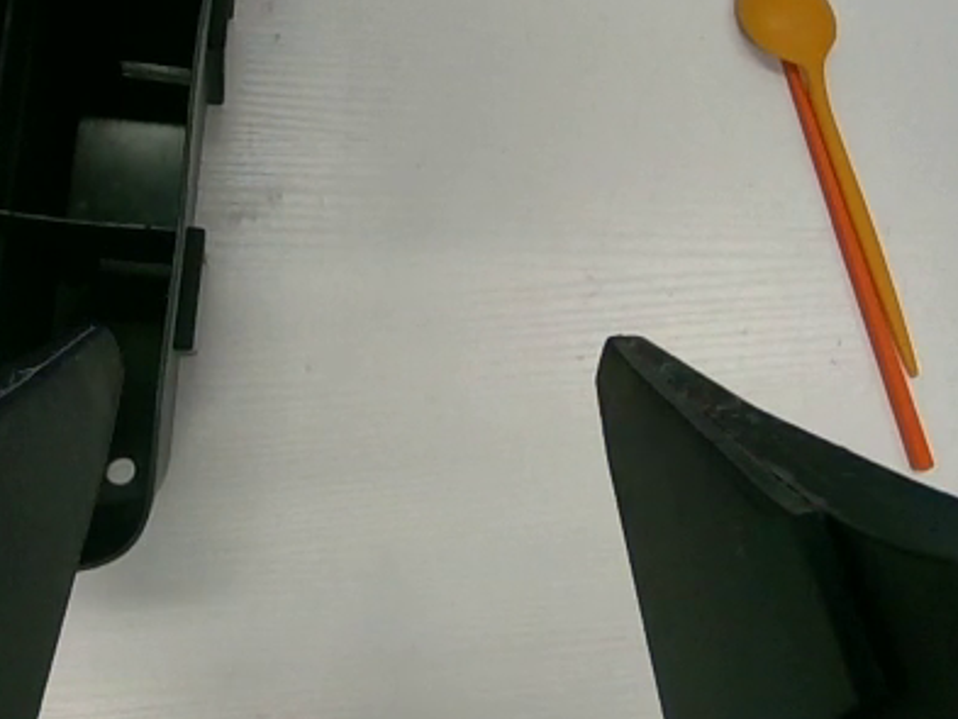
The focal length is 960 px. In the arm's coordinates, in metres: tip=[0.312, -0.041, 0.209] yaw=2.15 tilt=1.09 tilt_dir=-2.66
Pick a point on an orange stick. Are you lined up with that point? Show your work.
Orange stick: pixel (881, 340)
Going straight down, the gripper lands at: (272, 394)
Error right in the picture ≈ 0.239 m
Error up in the picture ≈ 0.024 m
Picture right, in the arm's axes = (cos(yaw), sin(yaw)) = (cos(2.15), sin(2.15)) = (-0.547, 0.837)
Picture up, in the arm's axes = (-sin(yaw), cos(yaw)) = (-0.837, -0.547)
Move = error right × picture right + error up × picture up = 0.239 × (-0.547, 0.837) + 0.024 × (-0.837, -0.547) = (-0.151, 0.187) m
Target = tip + move = (0.312, -0.041) + (-0.151, 0.187) = (0.161, 0.146) m
Length of the move = √((-0.151)² + 0.187²) = 0.240 m
Lined up (within 0.02 m)? 0.240 ≥ 0.02, so no
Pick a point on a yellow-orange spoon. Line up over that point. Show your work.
Yellow-orange spoon: pixel (783, 10)
Going straight down, the gripper lands at: (272, 394)
Error right in the picture ≈ 0.201 m
Error up in the picture ≈ 0.156 m
Picture right, in the arm's axes = (cos(yaw), sin(yaw)) = (cos(2.15), sin(2.15)) = (-0.547, 0.837)
Picture up, in the arm's axes = (-sin(yaw), cos(yaw)) = (-0.837, -0.547)
Move = error right × picture right + error up × picture up = 0.201 × (-0.547, 0.837) + 0.156 × (-0.837, -0.547) = (-0.241, 0.083) m
Target = tip + move = (0.312, -0.041) + (-0.241, 0.083) = (0.071, 0.042) m
Length of the move = √((-0.241)² + 0.083²) = 0.255 m
Lined up already (within 0.02 m)? 0.255 ≥ 0.02, so no
